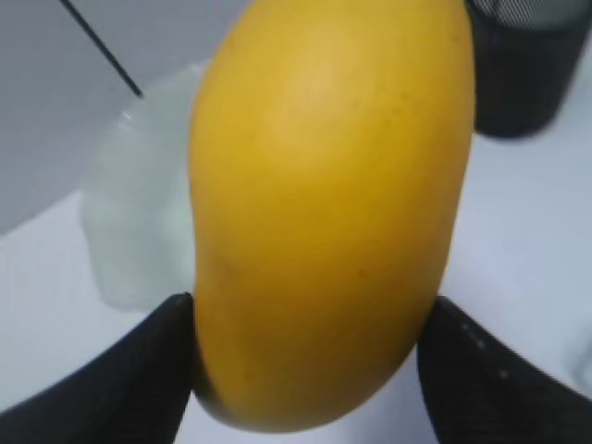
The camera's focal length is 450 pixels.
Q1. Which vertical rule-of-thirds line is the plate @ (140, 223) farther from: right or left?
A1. right

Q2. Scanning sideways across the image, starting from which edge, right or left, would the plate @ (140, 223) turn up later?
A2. right

